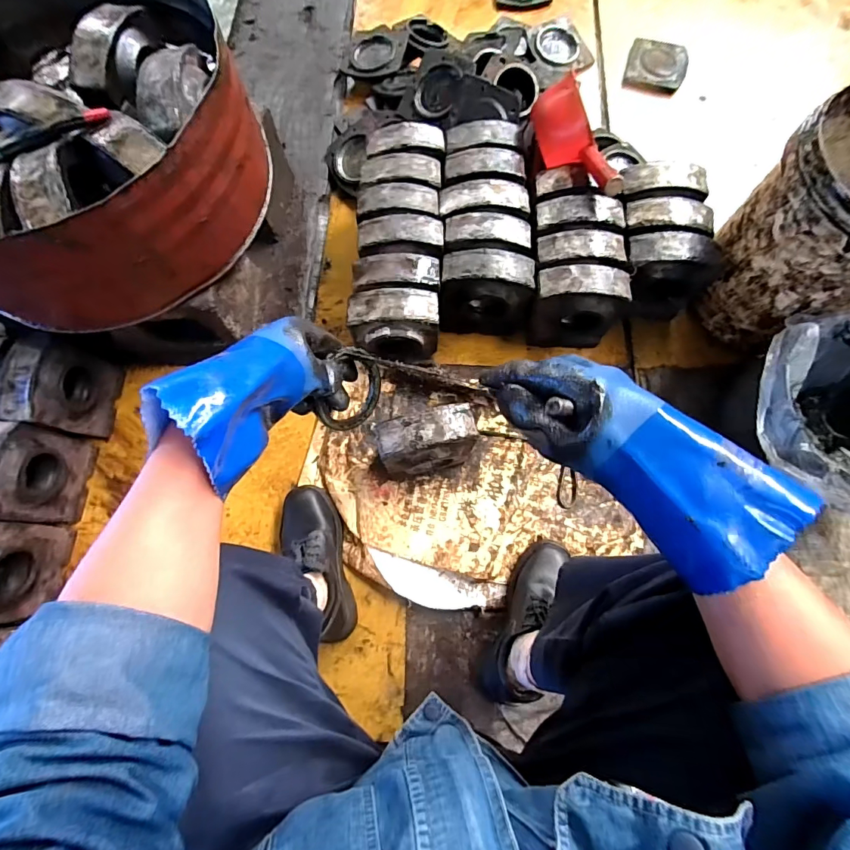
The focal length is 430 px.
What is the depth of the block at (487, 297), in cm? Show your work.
Endpoints: (441, 290), (534, 290)
Real span ≈ 17.6 cm
Span in the image = 534 - 441 = 93 px
Depth = focal length × real span / span in the image = 430 × 17.6 / 93 = 81.4 cm
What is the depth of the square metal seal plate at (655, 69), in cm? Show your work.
Endpoints: (627, 60), (686, 72)
Real span ≈ 14.4 cm
Span in the image = √((686 - 627)² + (72 - 60)²) = 60 px
Depth = focal length × real span / span in the image = 430 × 14.4 / 60 = 103.2 cm
